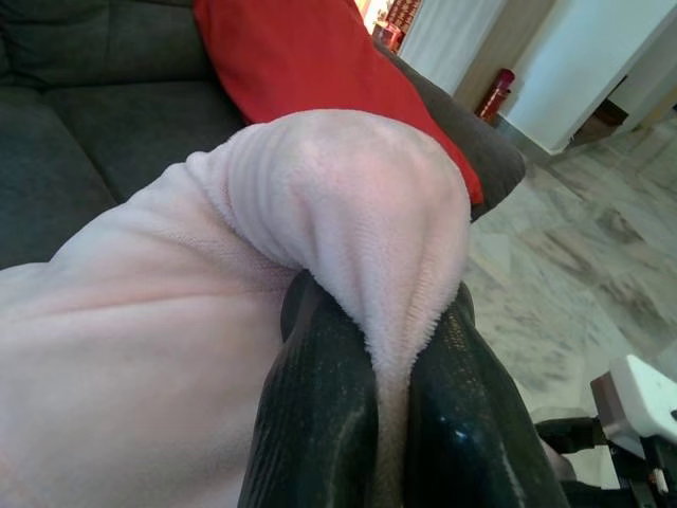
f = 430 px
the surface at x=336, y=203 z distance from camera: 6.8 cm.
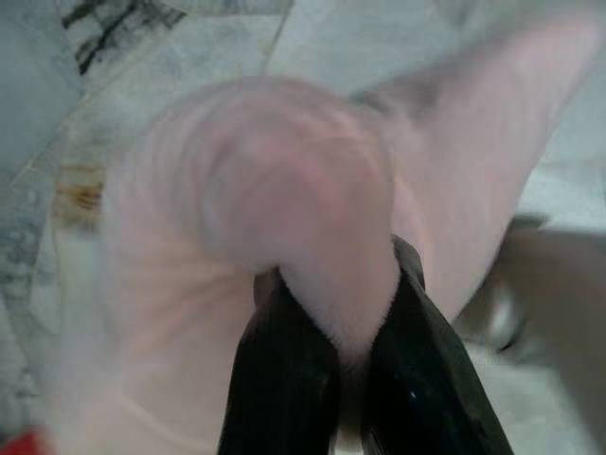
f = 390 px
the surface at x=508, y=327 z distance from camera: 24.2 cm.
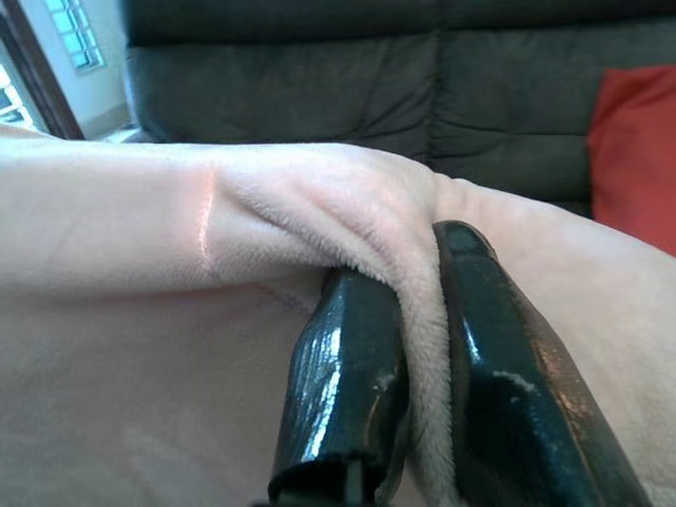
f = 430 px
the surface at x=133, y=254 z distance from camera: 8.6 cm.
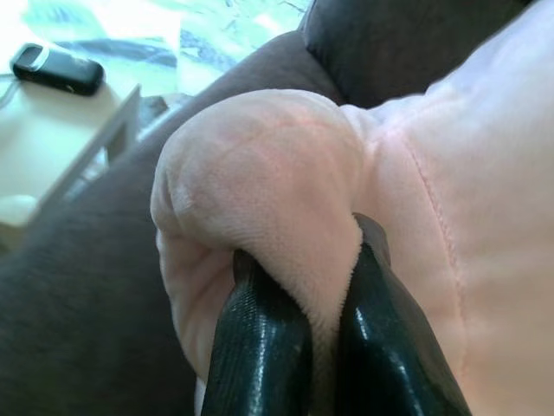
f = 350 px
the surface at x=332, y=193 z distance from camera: 6.7 cm.
